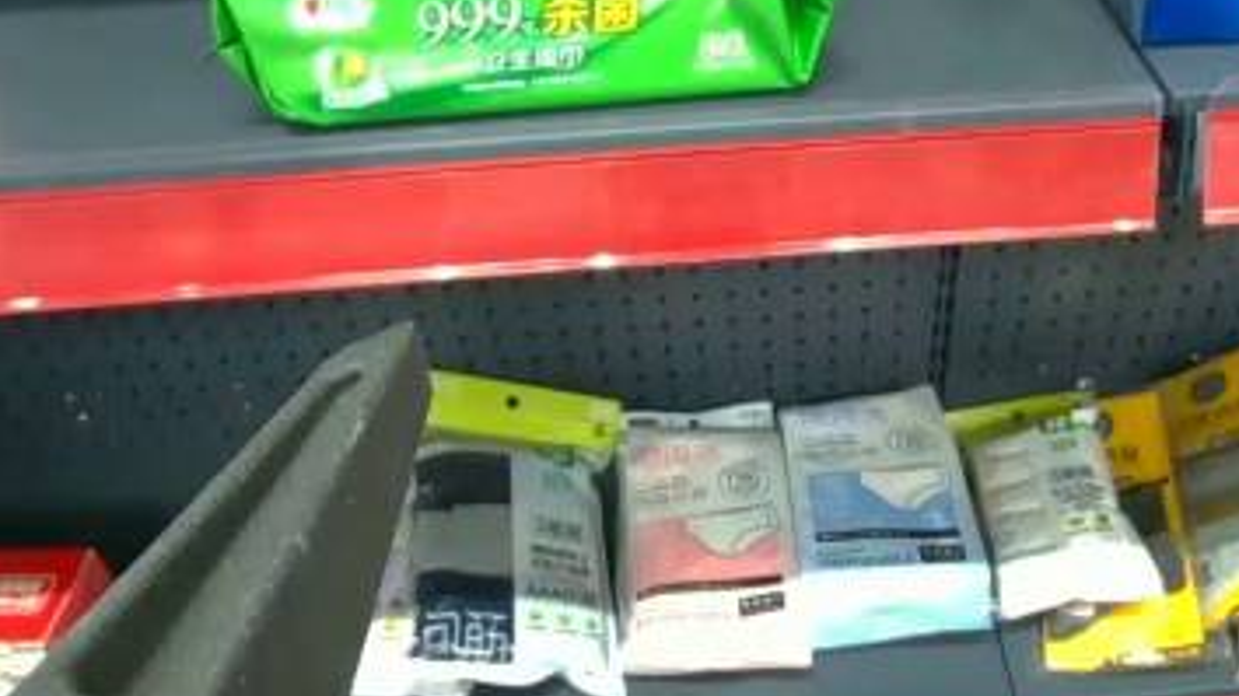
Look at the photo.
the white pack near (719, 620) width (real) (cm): 11
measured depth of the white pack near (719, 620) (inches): 28
